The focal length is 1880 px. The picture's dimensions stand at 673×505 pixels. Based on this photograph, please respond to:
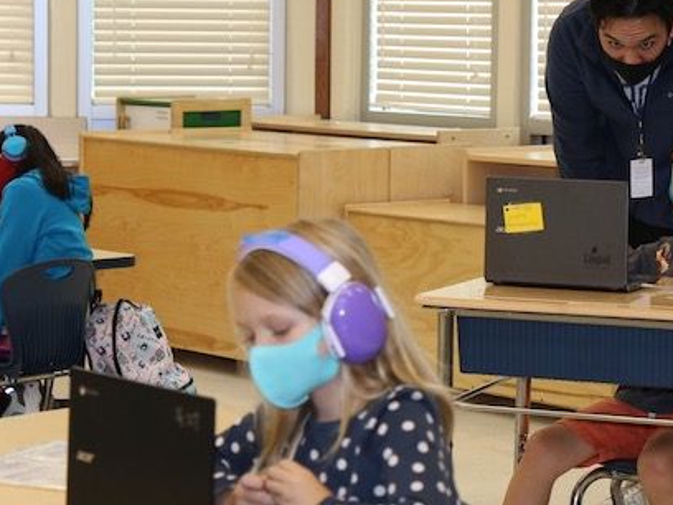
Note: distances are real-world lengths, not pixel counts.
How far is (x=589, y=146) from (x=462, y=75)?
349cm

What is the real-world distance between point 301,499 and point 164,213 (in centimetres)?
489

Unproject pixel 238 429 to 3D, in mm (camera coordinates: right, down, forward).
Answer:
(-131, 237, 2516)

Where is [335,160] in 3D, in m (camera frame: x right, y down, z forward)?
(0.00, -0.32, 6.59)

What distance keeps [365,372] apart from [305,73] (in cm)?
621

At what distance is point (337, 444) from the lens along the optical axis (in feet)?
7.65

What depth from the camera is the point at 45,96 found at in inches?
325

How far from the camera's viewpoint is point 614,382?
3.79 metres

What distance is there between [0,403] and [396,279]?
175 centimetres

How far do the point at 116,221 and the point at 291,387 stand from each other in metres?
5.00

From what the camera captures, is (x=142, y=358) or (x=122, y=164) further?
(x=122, y=164)

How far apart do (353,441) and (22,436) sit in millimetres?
710

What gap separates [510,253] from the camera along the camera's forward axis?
12.6 feet

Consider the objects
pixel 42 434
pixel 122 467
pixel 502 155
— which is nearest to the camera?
pixel 122 467

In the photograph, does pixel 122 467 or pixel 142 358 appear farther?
pixel 142 358

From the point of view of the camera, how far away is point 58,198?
499 cm

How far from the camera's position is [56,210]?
4.95 m

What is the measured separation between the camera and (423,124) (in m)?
8.00

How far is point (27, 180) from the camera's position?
4926 millimetres

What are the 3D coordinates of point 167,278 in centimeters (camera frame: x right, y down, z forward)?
(-64, 10, 708)

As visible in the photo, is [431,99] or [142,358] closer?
[142,358]

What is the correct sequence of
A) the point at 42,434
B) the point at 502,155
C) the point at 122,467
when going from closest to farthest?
the point at 122,467
the point at 42,434
the point at 502,155

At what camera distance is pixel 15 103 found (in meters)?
8.27
